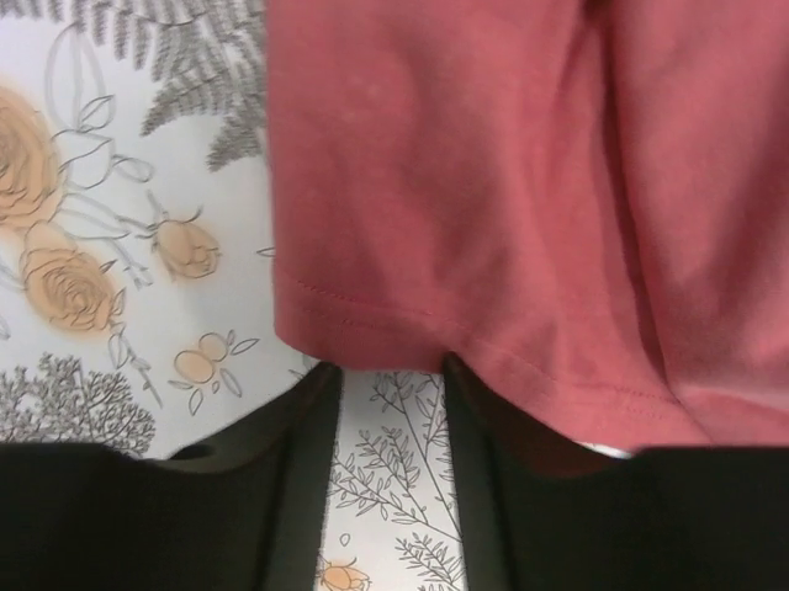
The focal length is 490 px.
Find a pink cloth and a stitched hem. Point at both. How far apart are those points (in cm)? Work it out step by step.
Pink cloth: at (533, 187), depth ≈ 12.5 cm
Stitched hem: at (623, 418), depth ≈ 15.2 cm
Gap across the image ≈ 7.6 cm
Depth gap = 15.2 − 12.5 = 2.7 cm
Distance = √(gap across the image² + depth gap²) = √(7.6² + 2.7²) = 8.1 cm
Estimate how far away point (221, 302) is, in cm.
14.5
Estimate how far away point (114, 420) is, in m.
0.161
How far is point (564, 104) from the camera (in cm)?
12.0
